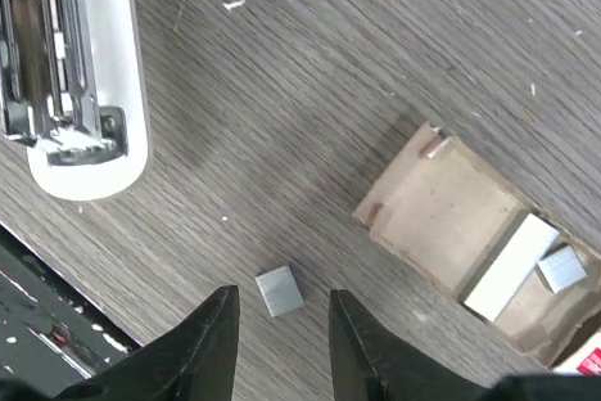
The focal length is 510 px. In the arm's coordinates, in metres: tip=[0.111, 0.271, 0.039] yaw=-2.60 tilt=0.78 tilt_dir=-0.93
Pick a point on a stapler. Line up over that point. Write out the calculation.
Stapler: pixel (63, 22)
Going straight down, the gripper lands at: (289, 285)
Error right in the picture ≈ -0.044 m
Error up in the picture ≈ 0.068 m
Picture right, in the arm's axes = (cos(yaw), sin(yaw)) = (cos(-2.60), sin(-2.60)) = (-0.857, -0.516)
Picture up, in the arm's axes = (-sin(yaw), cos(yaw)) = (0.516, -0.857)
Move = error right × picture right + error up × picture up = -0.044 × (-0.857, -0.516) + 0.068 × (0.516, -0.857) = (0.073, -0.036) m
Target = tip + move = (0.111, 0.271) + (0.073, -0.036) = (0.184, 0.235) m
Distance to move = √(0.073² + (-0.036)²) = 0.081 m
Lined up before moving (within 0.02 m)? 0.081 ≥ 0.02, so no
